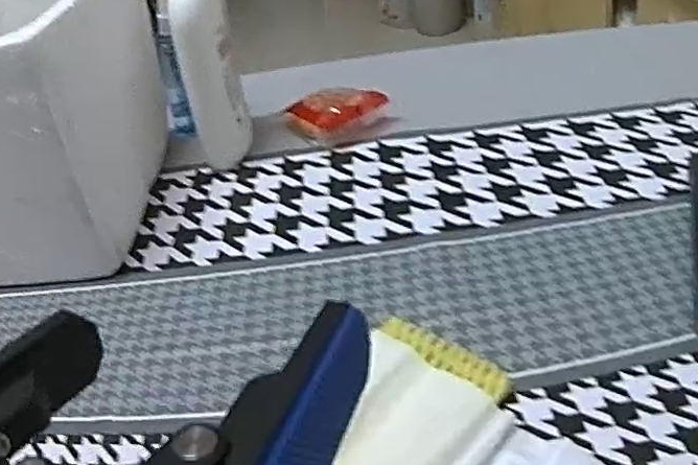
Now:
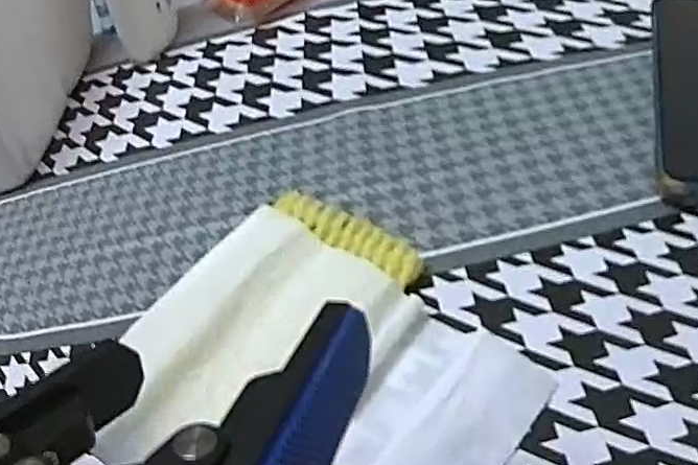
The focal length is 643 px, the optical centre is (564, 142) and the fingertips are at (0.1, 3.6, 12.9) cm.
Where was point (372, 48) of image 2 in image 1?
[444, 184]
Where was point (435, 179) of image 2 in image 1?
[512, 312]
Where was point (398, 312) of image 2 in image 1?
[495, 424]
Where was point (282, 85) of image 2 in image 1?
[365, 211]
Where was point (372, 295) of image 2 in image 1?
[475, 411]
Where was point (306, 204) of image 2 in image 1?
[409, 330]
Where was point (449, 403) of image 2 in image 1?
out of view
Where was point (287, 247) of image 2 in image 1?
[400, 368]
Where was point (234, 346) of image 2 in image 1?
[362, 443]
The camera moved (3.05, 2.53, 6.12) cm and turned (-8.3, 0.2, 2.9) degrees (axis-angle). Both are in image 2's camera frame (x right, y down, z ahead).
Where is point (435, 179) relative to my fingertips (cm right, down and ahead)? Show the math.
Match in image 1: (512, 312)
Lens distortion: small
Without the rotation = (512, 312) rotated by (8.3, -0.2, -2.9) degrees = (517, 218)
Shift in x = 517 - 435 = 82 px
Pixels from centre = 517 - 564 = -47 px
Depth = (focal length * move right - pixels from centre * move ahead) / shift = (643 * 3.05 - (-47) * 6.12) / 82 = (1961.15 - (-287.64)) / 82 = 2248.79 / 82 = 27.4 cm
Right of the camera = (x - centre x) * depth / focal length = (435 - 564) * 27.4 / 643 = -5.5 cm
Down from the camera = (y - centre y) * depth / focal length = (179 - 142) * 27.4 / 643 = 1.6 cm
From the fingertips = (right, down, depth) - fingertips = (-5.5, 1.6, 27.4) - (0.1, 3.6, 12.9) = (-5.6, -2.0, 14.5) cm
Is that point where the fingertips would close? no
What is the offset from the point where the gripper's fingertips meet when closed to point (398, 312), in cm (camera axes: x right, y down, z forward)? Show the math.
Match in image 1: (495, 424)
Lens distortion: significant, but it mostly cancels in the depth
Without the rotation = (495, 424) rotated by (8.3, -0.2, -2.9) degrees = (508, 322)
Shift in x = 508 - 398 = 110 px
Pixels from centre = 508 - 564 = -56 px
Depth = (focal length * move right - pixels from centre * move ahead) / shift = (643 * 3.05 - (-56) * 6.12) / 110 = (1961.15 - (-342.72)) / 110 = 2303.87 / 110 = 20.9 cm
Right of the camera: about -5.7 cm
Down from the camera: about 5.8 cm
From the fingertips = (right, down, depth) - fingertips = (-5.7, 5.8, 20.9) - (0.1, 3.6, 12.9) = (-5.8, 2.2, 8.0) cm
Is that point where the fingertips would close? no
